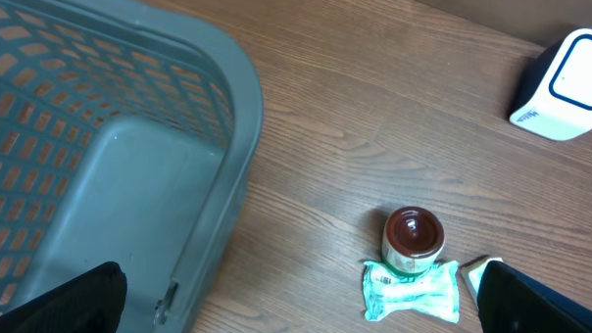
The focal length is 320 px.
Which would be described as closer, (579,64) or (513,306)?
(513,306)

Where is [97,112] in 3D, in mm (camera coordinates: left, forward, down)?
(266, 420, -73)

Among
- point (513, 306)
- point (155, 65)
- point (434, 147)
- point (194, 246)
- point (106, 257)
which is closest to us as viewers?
point (513, 306)

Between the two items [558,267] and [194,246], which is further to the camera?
[558,267]

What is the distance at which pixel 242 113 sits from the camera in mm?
193

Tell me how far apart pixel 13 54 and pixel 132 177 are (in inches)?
7.74

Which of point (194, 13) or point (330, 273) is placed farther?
point (194, 13)

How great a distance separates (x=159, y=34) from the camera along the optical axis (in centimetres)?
20.3

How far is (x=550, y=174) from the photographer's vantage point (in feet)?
1.53

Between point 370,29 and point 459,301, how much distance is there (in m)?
0.42

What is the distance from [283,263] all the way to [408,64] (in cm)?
35.9

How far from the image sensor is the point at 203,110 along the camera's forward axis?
0.32 m

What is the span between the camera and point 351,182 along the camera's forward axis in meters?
0.47

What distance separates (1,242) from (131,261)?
0.460ft

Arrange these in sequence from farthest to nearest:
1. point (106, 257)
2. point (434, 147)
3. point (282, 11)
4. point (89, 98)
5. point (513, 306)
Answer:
point (282, 11) > point (434, 147) > point (106, 257) > point (89, 98) > point (513, 306)

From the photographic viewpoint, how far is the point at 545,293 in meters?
0.07

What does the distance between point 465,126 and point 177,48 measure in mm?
431

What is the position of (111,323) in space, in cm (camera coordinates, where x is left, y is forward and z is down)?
(5.1, 8.7, 4.4)

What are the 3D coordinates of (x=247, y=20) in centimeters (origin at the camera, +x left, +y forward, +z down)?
(7.9, 51.6, -23.8)

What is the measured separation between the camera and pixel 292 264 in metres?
0.45

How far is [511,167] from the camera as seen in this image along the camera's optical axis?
1.540ft

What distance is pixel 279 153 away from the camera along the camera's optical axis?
475 mm

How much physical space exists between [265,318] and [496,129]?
436 millimetres
